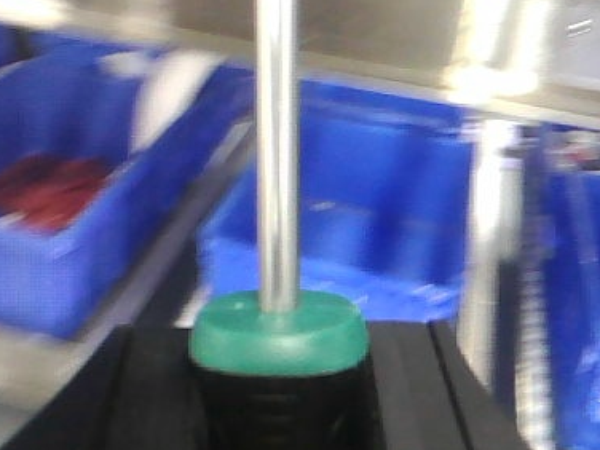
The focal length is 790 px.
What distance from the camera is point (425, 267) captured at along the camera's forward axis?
3.907 feet

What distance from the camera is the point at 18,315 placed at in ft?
3.374

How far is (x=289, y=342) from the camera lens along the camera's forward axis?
4.03 inches

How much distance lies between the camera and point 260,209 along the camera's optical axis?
9.7 centimetres

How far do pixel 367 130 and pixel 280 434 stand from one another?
121.1 cm

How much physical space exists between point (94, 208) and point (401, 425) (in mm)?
926

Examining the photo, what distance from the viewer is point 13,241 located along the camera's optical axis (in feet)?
3.149

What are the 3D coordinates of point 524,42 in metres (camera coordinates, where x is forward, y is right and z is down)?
(0.584, 0.167, -0.136)

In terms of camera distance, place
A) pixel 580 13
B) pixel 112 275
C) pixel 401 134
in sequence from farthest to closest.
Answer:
pixel 401 134, pixel 112 275, pixel 580 13

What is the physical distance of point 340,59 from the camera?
2.017 ft

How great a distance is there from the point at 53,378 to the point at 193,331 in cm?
98.3

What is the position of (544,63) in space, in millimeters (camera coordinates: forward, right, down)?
(589, 183, -121)

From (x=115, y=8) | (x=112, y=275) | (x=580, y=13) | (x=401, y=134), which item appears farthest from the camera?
(x=401, y=134)

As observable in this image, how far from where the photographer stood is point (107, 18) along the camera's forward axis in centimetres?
65.5

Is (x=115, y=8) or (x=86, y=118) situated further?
(x=86, y=118)

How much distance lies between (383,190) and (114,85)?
0.478 meters

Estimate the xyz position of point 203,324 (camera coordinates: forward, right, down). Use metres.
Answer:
(0.106, -0.013, 0.013)

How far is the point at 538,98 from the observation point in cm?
60.7

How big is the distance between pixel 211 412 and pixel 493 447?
3.5 cm

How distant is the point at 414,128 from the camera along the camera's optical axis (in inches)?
50.59

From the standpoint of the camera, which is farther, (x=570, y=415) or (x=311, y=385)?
(x=570, y=415)

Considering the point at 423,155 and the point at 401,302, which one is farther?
the point at 423,155

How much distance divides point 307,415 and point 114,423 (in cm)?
2.6
